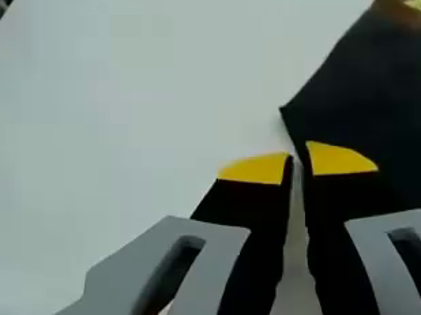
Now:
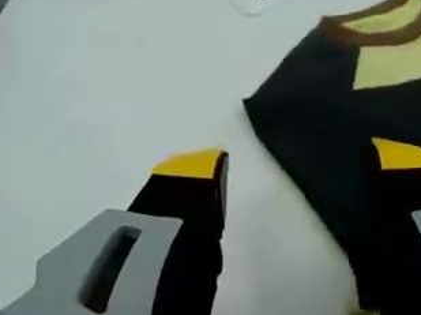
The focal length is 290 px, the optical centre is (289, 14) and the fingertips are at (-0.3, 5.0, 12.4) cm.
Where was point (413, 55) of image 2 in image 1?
out of view
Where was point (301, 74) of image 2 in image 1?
[357, 65]
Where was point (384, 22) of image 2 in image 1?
out of view
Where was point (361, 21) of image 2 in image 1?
out of view
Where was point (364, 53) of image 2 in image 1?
out of view
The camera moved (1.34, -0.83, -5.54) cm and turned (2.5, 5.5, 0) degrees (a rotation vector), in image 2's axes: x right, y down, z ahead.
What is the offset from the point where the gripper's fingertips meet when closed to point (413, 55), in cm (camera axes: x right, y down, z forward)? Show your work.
In image 1: out of view, so can't triangulate
Depth ≈ 21.6 cm
Right of the camera ≈ 10.0 cm
Down from the camera ≈ 3.3 cm
From the fingertips = (right, down, depth) − fingertips = (10.0, 3.3, 21.6) − (-0.3, 5.0, 12.4) = (10.3, -1.7, 9.2) cm
Would closing now pinch that exact spot? no
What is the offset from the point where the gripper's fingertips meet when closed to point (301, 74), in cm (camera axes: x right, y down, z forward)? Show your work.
In image 1: (357, 65)
Lens distortion: small
With the camera's turn undone = (357, 65) rotated by (-2.5, -5.5, 0) degrees = (329, 77)
Disparity in x = 329 − 301 = 28 px
Pixels from centre = 329 − 289 = 40 px
Depth = (focal length × move right − pixels from centre × move ahead) / disparity = (290 × 1.34 − 40 × (-5.54)) / 28 = (388.6 − (-221.6)) / 28 = 610.2 / 28 = 21.8 cm
Right of the camera = (x − centre x) × depth / focal length = (301 − 289) × 21.8 / 290 = 0.9 cm
Down from the camera = (y − centre y) × depth / focal length = (74 − 14) × 21.8 / 290 = 4.5 cm
From the fingertips = (right, down, depth) − fingertips = (0.9, 4.5, 21.8) − (-0.3, 5.0, 12.4) = (1.2, -0.5, 9.4) cm
Would closing now pinch that exact spot? no
